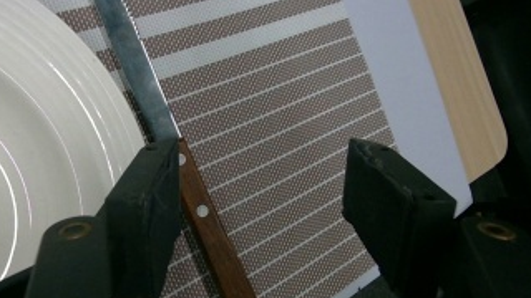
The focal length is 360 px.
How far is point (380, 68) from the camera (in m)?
0.243
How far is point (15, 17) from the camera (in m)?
0.133
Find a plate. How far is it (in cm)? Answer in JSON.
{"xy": [12, 141], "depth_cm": 14.4}
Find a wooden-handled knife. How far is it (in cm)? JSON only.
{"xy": [238, 293], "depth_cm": 17.8}
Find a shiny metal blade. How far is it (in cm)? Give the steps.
Pixel: (126, 45)
Edges: (113, 46), (138, 36)
Span in pixels = sqrt((138 - 113)**2 + (46 - 36)**2) = 27 px
True span ~ 1.3 cm
Distance = focal length * true span / span in pixels = 360 * 1.3 / 27 = 17.3 cm
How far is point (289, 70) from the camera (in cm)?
21.5
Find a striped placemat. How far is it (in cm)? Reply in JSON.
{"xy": [248, 32], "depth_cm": 20.7}
